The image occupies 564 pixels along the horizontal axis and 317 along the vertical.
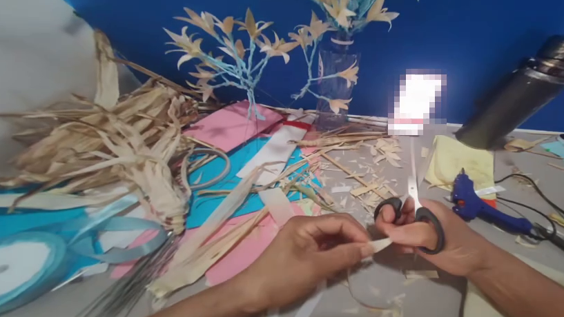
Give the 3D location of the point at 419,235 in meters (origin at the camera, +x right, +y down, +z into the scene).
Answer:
(0.120, 0.093, 0.174)

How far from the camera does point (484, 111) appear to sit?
0.31 metres

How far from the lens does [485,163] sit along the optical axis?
336mm

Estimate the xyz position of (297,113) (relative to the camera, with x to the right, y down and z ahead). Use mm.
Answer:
(32, -128, 465)

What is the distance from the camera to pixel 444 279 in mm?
232

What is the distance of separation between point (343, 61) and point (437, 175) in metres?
0.30

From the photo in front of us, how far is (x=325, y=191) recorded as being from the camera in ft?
1.08

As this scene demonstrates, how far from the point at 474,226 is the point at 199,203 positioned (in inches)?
15.61

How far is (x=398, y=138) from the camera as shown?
0.40 metres

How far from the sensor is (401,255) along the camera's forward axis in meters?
0.26

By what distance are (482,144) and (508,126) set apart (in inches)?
2.78

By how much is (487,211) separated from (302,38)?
17.34 inches

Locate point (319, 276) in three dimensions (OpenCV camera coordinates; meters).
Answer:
(0.031, 0.126, 0.184)

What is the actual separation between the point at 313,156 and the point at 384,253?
217mm

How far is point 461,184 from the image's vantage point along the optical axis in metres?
0.30

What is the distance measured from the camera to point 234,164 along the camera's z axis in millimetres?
392

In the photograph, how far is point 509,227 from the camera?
246mm

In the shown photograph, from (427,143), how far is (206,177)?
406 millimetres
